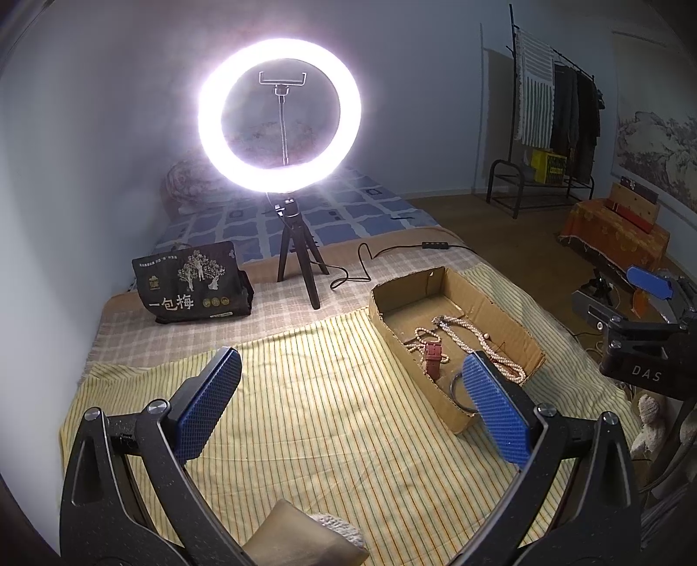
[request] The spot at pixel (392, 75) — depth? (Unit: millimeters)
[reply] around 1432 millimeters
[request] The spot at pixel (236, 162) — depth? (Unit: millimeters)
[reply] around 366 millimeters
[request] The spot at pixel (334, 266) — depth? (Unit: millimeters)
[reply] around 619 millimeters
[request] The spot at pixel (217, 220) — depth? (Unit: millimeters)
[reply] around 949 millimeters
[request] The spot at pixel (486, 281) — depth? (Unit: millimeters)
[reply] around 529 millimeters
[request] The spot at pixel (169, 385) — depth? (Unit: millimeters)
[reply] around 340 millimeters
